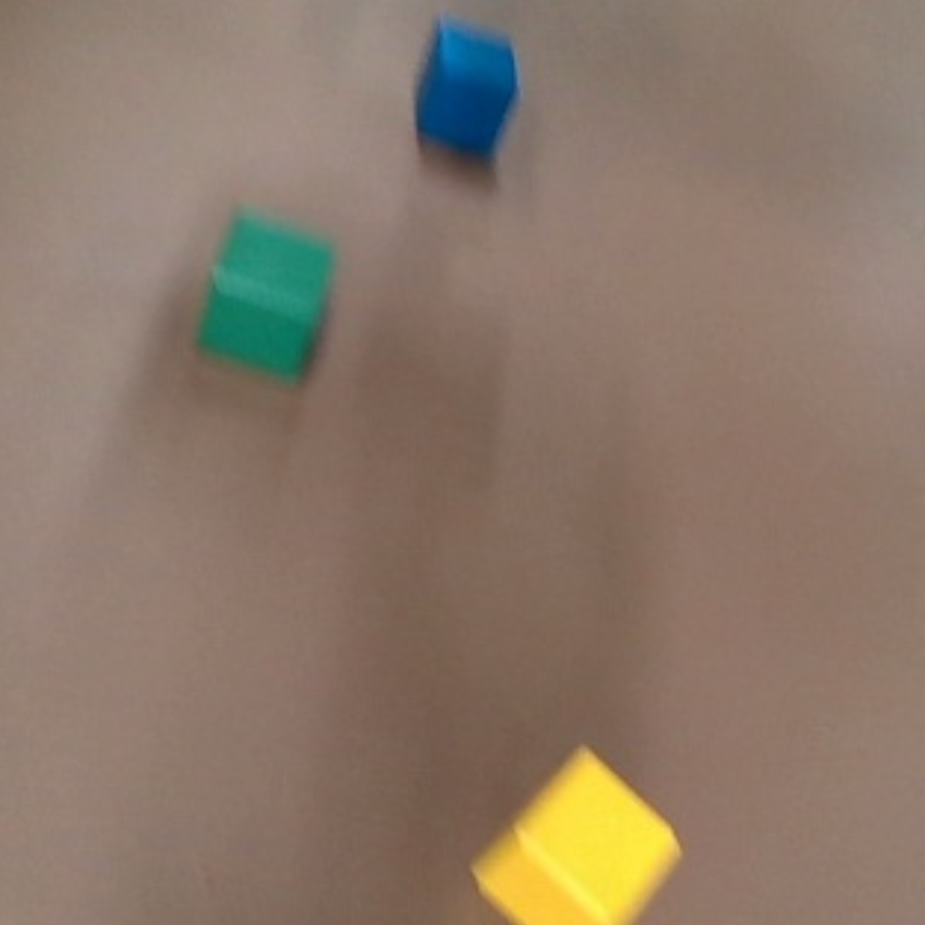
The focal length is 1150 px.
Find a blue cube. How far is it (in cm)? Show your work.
Location: (465, 90)
Edge pixels: (448, 147), (487, 32)
Span in pixels = √((487 - 448)² + (147 - 32)²) = 121 px
Real span ≈ 6.8 cm
Distance from the camera = focal length · real span / span in pixels = 1150 · 6.8 / 121 = 64.6 cm
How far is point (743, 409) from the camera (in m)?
0.67
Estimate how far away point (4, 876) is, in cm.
38.7
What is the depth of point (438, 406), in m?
0.58
